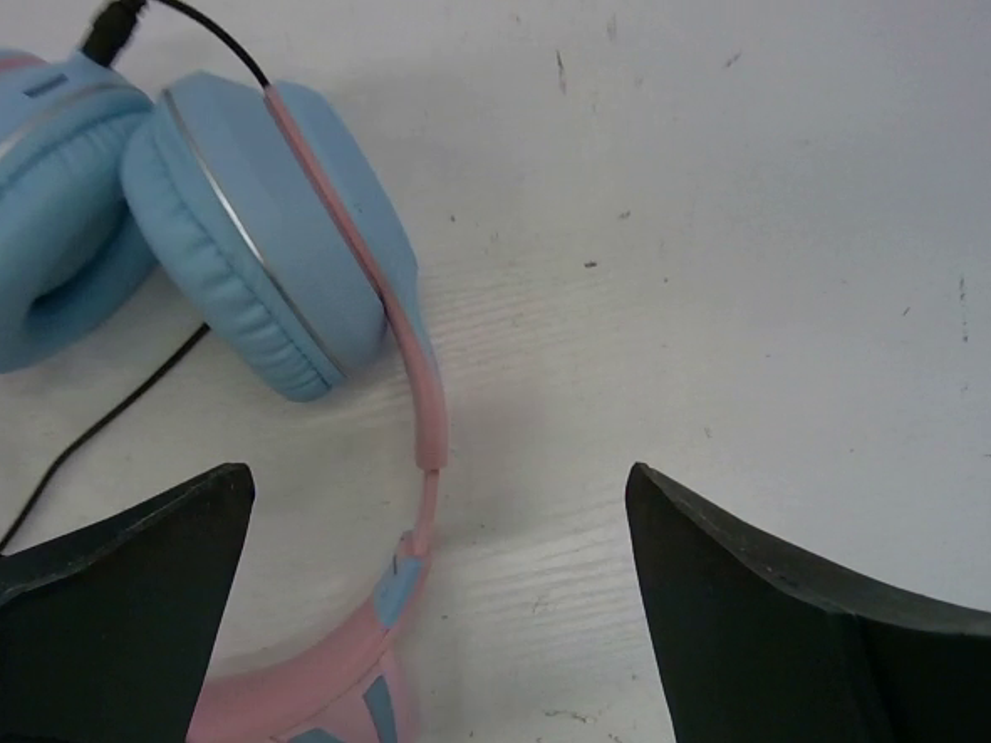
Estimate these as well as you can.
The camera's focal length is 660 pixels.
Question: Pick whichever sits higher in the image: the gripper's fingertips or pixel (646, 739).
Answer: the gripper's fingertips

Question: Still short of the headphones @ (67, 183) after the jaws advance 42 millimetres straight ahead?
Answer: yes

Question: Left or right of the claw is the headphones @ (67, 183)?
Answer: left

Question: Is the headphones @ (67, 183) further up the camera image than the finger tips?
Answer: yes

